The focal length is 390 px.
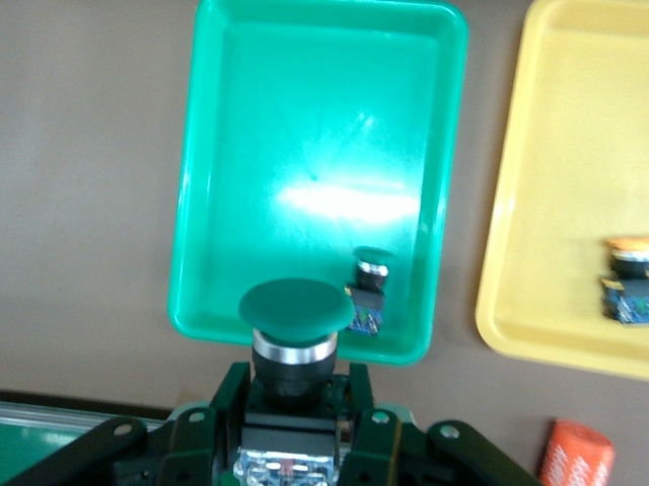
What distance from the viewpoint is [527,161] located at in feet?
1.222

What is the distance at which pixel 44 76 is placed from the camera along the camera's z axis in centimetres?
39.9

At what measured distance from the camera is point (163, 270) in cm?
40.1

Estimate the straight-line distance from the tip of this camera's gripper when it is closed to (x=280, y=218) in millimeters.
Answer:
245

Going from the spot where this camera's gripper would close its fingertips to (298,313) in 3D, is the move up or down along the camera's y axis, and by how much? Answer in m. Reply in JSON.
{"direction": "up", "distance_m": 0.037}

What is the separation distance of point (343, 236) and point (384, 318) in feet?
0.298

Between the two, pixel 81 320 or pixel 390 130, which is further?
pixel 81 320

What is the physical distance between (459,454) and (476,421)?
33.4 centimetres

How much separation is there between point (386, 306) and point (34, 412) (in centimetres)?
33.6

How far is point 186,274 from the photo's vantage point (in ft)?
1.255

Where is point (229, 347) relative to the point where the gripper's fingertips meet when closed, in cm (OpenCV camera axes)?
(-8.9, 4.6, 23.7)

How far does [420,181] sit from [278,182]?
0.139 metres

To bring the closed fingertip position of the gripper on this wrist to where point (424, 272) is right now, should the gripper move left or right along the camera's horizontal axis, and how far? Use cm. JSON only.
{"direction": "right", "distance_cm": 10.2}

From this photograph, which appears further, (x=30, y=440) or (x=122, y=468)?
(x=30, y=440)

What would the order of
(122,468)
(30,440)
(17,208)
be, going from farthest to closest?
(17,208) → (30,440) → (122,468)

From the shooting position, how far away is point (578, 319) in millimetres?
377

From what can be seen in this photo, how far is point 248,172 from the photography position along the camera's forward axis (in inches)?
15.36

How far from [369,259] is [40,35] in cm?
40.4

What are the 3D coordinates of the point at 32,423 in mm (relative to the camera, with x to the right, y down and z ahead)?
(-259, 158, 342)

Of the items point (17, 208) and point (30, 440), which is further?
point (17, 208)

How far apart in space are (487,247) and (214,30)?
32.9cm

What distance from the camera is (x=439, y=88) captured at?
1.215 ft

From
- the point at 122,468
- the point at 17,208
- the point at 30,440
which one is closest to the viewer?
the point at 122,468

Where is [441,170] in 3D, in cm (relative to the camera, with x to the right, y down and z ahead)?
(10.5, -6.8, 35.8)

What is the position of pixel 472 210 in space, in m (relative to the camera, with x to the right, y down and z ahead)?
(0.140, -0.034, 0.379)

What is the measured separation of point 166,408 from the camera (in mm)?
408

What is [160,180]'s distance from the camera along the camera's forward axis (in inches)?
15.61
